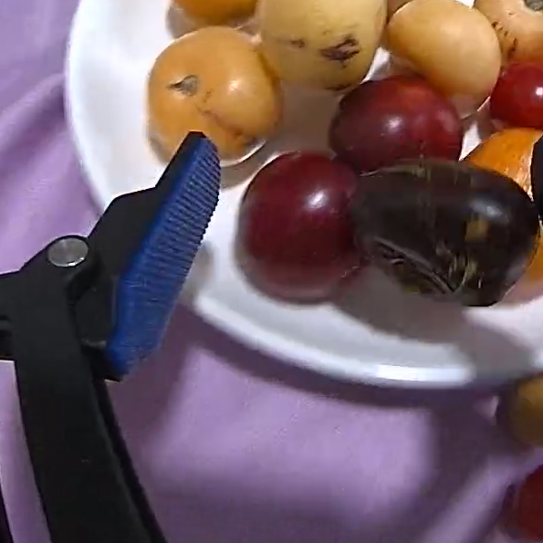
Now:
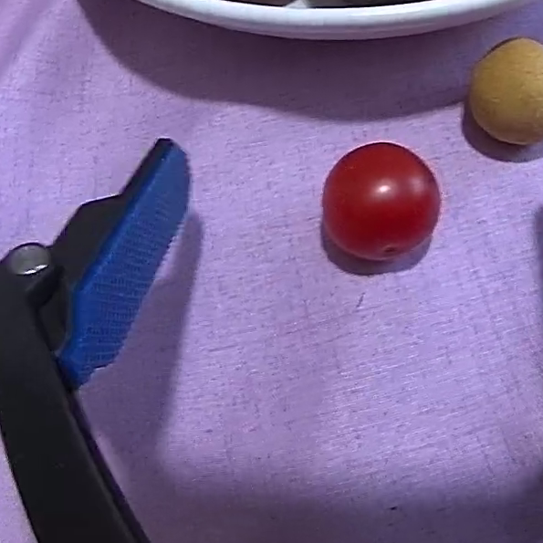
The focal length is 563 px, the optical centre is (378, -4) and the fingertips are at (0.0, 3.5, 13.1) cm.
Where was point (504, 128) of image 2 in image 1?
[531, 434]
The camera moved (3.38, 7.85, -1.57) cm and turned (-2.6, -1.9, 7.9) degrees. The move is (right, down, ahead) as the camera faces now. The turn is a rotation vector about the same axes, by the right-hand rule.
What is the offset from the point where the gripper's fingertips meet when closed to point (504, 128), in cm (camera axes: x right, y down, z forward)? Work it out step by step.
Same point in image 1: (531, 434)
Lens distortion: too large to triangulate
Depth ≈ 13.7 cm
Right of the camera ≈ 3.2 cm
Down from the camera ≈ 3.3 cm
Offset = (right, down, depth) - fingertips = (3.2, 3.3, 13.7) - (0.0, 3.5, 13.1) = (3.2, -0.2, 0.6) cm
Between the fingers? maybe
